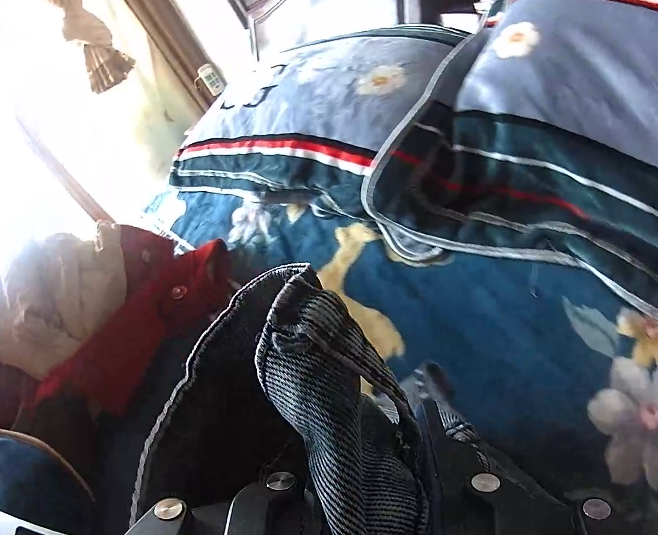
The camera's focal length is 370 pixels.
Input: Range to the red garment at (139,324) (millimetres)? Leave out the unit.
Output: 451
Input: need distance the pants at (320,371) to the red garment at (139,324)
Answer in millimetres. Leave out the unit.
Output: 444
Input: How far is pixel (657,286) to pixel (160,76) (millimetres)? Leave out the unit.
Output: 2167
Input: How much deeper does pixel (160,76) sit in the image than pixel (657,286) (millimetres)? Leave out the unit.
Output: 1447
Input: Depth estimate for the pants at (320,371), please. Answer in millimetres. Leave out the unit.
Output: 91
Input: How far apart are pixel (129,384) and pixel (350,130) in real space, point to point (millimetres)? Leave out the unit.
Output: 430
Input: Along the viewing direction, how far away is pixel (350,130) (millimetres)? Leave out the unit.
Output: 424
